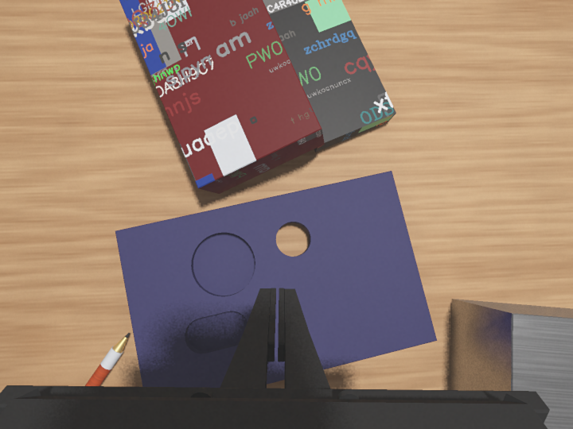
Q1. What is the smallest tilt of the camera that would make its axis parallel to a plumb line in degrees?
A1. 7°

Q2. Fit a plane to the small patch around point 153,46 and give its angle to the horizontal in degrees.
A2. 12°

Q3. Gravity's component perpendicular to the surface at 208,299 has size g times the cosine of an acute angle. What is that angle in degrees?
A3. 0°

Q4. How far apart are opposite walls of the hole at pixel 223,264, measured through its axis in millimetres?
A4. 40mm

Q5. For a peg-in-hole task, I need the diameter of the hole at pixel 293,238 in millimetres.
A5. 22mm

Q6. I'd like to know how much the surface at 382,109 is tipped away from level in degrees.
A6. 0°

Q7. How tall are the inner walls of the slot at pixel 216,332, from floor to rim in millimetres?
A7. 7mm

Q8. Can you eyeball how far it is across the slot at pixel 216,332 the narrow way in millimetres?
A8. 21mm

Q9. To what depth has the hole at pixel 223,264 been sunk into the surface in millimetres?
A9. 6mm

